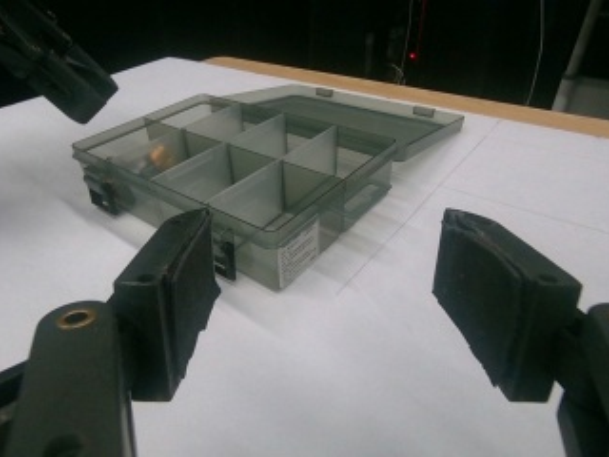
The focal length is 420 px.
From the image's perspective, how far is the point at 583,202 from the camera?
28.5 centimetres

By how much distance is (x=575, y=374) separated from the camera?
2.75 inches

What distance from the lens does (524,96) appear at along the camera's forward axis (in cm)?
152.7

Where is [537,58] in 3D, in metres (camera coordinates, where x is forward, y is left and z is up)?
(1.439, -0.801, 0.586)

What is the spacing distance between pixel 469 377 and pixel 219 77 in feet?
1.630

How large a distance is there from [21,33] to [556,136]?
16.26 inches

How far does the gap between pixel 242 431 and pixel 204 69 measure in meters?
0.543

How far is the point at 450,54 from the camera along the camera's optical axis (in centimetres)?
159.5

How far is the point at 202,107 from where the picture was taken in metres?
0.372

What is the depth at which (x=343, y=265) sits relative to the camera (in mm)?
240

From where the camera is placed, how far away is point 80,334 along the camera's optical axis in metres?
0.061

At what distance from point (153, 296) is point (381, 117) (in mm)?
379

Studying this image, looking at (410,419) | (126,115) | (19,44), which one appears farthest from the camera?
(126,115)

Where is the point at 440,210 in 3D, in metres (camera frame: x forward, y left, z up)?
(0.283, -0.092, 0.012)

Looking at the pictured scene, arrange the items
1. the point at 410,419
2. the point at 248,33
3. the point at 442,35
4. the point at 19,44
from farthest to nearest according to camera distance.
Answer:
the point at 442,35, the point at 248,33, the point at 19,44, the point at 410,419

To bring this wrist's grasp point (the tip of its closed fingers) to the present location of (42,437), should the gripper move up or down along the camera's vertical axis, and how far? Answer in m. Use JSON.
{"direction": "down", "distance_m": 0.016}

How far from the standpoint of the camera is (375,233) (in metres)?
0.264

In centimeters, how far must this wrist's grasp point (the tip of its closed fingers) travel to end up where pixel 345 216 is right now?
12.2

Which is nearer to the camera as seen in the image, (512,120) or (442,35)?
(512,120)

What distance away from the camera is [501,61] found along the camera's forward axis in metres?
1.504

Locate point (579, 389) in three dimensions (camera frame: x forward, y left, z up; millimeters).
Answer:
(68, -45, -26)

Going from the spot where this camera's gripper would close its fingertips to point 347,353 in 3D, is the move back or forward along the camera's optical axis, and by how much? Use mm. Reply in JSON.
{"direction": "forward", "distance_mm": 78}

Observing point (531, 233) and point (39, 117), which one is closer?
point (531, 233)

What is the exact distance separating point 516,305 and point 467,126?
1.165 ft

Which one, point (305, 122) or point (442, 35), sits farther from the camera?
point (442, 35)

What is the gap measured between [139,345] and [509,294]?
2.63 inches

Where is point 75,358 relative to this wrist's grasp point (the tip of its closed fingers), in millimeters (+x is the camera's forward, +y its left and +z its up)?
(-56, 37, -12)
